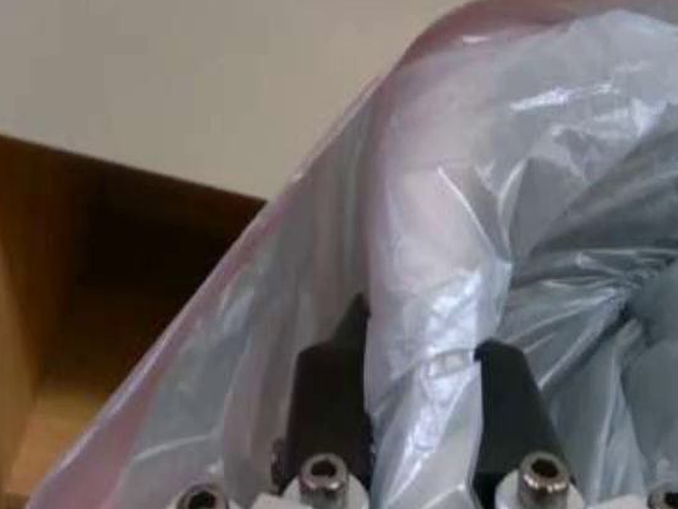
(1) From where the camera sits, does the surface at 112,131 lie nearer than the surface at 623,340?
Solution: no
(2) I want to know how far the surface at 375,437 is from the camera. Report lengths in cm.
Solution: The depth is 10.5 centimetres.
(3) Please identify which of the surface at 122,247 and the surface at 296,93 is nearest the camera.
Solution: The surface at 296,93 sits closer.
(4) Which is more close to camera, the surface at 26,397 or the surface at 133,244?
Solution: It's the surface at 26,397.
